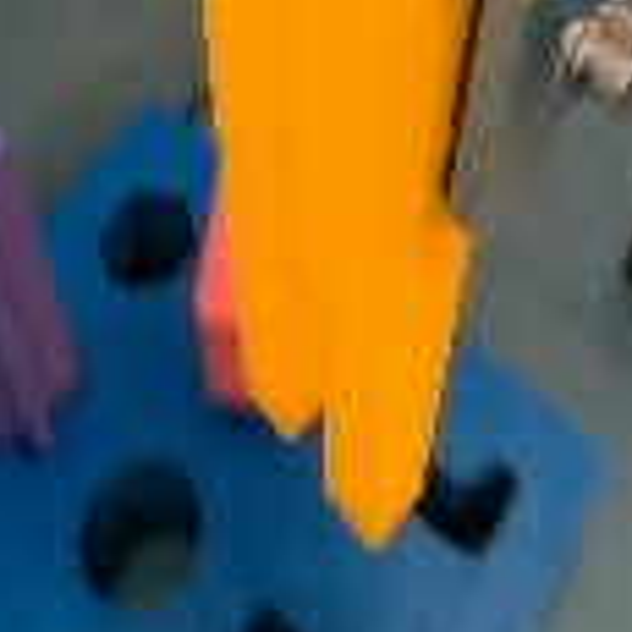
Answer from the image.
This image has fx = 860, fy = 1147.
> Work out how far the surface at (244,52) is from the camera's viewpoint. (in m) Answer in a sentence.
Looking through the camera, the surface at (244,52) is about 0.15 m away.
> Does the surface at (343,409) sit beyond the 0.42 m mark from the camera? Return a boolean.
false
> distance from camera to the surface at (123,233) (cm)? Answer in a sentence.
The surface at (123,233) sits 38 cm from the camera.
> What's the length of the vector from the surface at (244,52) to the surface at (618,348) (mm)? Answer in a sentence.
Taking depth into account, the surface at (244,52) and the surface at (618,348) are 287 mm apart.
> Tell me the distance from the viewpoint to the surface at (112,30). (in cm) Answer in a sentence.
Along the camera's viewing axis, the surface at (112,30) is 42 cm out.
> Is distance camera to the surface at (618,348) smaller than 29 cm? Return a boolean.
false
